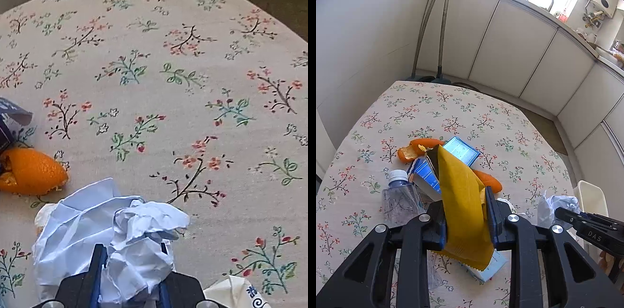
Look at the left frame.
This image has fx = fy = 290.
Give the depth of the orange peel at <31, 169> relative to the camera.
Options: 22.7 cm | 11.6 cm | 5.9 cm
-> 22.7 cm
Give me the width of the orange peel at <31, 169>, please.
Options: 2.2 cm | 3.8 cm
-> 3.8 cm
